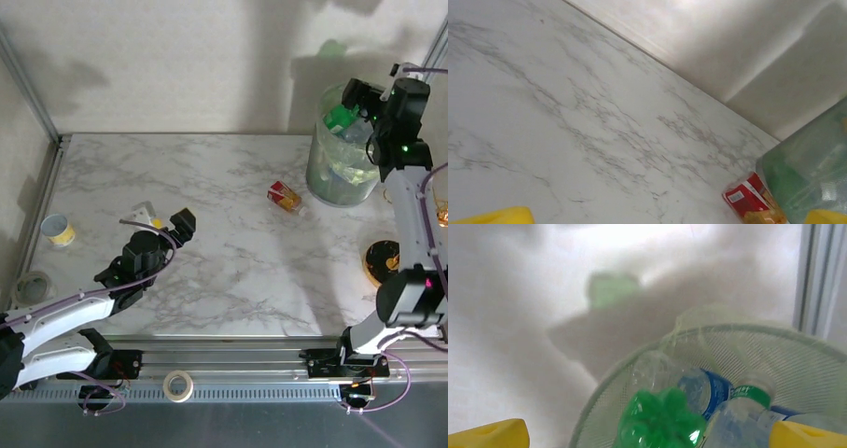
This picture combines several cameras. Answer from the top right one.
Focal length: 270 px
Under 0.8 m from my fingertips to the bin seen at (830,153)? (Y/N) Y
